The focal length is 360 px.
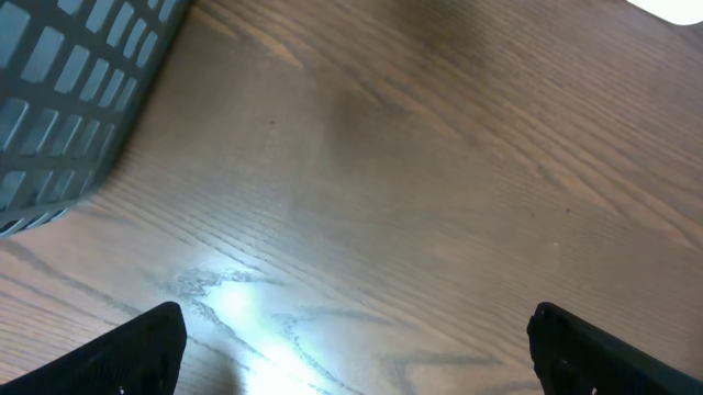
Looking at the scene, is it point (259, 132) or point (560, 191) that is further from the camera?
point (560, 191)

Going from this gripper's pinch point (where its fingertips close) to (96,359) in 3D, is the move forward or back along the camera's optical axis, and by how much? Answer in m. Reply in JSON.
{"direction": "back", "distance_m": 0.030}

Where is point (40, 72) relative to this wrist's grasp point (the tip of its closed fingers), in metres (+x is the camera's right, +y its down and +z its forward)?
(-0.144, -0.092, 0.068)

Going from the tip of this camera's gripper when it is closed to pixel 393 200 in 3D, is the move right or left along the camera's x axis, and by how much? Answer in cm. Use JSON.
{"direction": "right", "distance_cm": 3.8}

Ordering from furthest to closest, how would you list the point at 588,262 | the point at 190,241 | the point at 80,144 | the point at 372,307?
1. the point at 588,262
2. the point at 372,307
3. the point at 190,241
4. the point at 80,144

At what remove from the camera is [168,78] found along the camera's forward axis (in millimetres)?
301

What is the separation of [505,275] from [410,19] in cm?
26.0

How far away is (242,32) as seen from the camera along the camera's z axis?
307 millimetres

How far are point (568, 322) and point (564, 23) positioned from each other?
1.200 ft

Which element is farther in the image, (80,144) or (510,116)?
(510,116)

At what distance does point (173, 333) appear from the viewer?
0.296 ft

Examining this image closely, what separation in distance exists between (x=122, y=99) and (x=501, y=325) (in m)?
0.379

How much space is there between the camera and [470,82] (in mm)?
335

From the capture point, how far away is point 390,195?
330mm

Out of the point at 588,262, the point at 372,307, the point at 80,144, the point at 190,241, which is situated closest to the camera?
the point at 80,144

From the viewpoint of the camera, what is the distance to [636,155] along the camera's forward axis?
0.360m

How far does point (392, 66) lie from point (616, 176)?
25.3 cm

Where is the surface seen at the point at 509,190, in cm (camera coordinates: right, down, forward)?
(15.0, -0.8, 34.5)

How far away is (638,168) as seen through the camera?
361 millimetres

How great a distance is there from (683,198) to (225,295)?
1.541ft

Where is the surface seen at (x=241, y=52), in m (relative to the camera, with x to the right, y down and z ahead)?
(-0.098, -0.127, 0.308)

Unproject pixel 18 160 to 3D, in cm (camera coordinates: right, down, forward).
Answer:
(-16.9, -1.9, 17.8)

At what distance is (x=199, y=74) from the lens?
30.4cm

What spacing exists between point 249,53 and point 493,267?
0.985 ft

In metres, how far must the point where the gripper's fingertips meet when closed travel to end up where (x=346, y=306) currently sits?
0.244

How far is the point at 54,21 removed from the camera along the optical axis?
158mm
